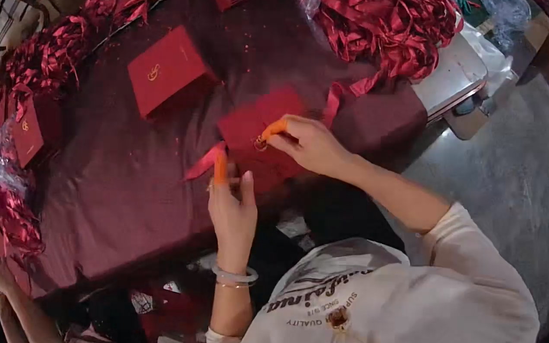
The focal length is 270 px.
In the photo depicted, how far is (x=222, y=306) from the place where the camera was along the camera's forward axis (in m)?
0.354

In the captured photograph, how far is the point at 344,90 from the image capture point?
425mm

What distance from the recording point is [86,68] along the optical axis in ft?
1.754

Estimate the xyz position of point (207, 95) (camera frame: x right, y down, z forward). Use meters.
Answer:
(-0.122, -0.138, 0.461)

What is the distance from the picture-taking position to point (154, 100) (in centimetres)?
42.6

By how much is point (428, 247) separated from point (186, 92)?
49.7cm

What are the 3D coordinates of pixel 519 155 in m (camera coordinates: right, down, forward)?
(1.407, -0.055, 1.033)

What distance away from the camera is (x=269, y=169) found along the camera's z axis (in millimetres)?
411

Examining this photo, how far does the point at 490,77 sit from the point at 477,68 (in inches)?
12.56

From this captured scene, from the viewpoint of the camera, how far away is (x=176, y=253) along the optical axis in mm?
1370

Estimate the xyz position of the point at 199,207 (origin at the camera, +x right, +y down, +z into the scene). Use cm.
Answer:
(-12.3, 6.1, 42.6)

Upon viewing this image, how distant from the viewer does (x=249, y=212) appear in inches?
13.79

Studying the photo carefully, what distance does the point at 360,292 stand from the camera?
26.9 cm

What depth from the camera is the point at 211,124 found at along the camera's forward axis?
444 millimetres
